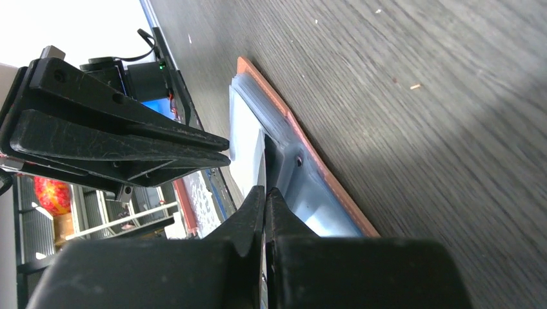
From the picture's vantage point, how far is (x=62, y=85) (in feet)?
0.53

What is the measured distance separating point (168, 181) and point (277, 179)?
112 mm

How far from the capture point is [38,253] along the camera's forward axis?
10.422 feet

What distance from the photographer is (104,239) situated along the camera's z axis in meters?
0.03

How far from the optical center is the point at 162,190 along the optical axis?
13.155ft

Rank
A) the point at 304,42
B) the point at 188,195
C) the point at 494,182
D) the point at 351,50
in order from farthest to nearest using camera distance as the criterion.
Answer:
the point at 188,195 → the point at 304,42 → the point at 351,50 → the point at 494,182

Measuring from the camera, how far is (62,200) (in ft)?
11.05

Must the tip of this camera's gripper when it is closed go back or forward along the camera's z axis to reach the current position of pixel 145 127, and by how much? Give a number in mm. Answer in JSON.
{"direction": "forward", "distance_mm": 39}

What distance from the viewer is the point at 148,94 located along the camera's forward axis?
45.2 centimetres

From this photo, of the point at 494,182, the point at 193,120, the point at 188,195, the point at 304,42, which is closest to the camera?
the point at 494,182

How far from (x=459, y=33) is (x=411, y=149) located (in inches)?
1.37

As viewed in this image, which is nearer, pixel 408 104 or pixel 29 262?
pixel 408 104

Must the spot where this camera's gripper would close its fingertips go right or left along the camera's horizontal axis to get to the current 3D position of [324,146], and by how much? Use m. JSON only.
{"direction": "right", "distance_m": 0.029}

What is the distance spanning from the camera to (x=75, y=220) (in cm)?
331.0

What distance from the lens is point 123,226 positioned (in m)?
3.69

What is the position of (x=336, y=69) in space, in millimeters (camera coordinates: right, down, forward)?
(26, -35, 110)

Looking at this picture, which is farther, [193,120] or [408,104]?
[193,120]

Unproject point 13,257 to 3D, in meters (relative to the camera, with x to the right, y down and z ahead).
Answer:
(-2.829, 1.097, 3.050)

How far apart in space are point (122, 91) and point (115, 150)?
0.30m

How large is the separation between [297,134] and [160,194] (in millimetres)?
4168

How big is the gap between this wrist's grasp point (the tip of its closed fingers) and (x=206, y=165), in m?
0.07

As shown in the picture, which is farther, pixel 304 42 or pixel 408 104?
pixel 304 42

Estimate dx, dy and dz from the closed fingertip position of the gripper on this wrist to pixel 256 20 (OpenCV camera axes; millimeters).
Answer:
(-5, -96, 9)

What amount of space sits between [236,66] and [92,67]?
30.1 centimetres

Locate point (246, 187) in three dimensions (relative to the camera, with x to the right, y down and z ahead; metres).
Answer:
(-0.018, 0.022, 0.207)

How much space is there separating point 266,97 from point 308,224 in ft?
0.25

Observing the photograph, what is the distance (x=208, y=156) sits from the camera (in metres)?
0.20
